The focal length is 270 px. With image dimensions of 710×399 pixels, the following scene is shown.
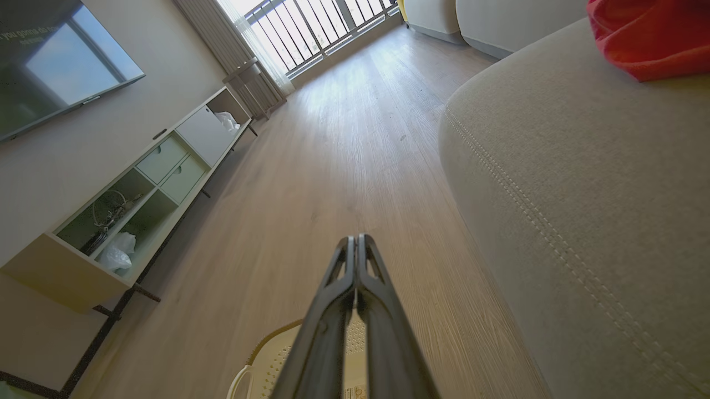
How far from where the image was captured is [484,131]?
1.108 ft

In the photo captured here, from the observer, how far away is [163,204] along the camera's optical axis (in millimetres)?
1471

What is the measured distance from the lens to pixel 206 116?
195.4cm

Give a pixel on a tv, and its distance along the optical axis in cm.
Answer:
[55, 72], 138.9 cm

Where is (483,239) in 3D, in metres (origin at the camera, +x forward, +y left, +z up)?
(0.360, -0.170, -0.054)

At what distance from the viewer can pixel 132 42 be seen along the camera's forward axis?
2047 millimetres

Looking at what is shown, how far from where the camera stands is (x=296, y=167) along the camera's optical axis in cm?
152.9

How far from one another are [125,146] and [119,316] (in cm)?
101.4

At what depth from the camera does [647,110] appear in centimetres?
20.7

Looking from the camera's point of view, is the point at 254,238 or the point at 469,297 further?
the point at 254,238

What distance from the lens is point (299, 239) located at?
1.010 meters

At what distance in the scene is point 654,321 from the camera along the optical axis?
14.0 cm

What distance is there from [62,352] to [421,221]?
5.080ft

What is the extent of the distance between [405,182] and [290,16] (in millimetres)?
3050

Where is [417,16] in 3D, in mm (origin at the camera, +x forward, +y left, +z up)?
(1903, -447, 1265)

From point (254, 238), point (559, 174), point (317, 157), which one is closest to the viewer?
point (559, 174)

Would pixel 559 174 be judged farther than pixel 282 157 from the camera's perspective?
No

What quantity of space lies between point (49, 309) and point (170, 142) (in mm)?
965

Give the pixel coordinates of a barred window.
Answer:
(321, 26)
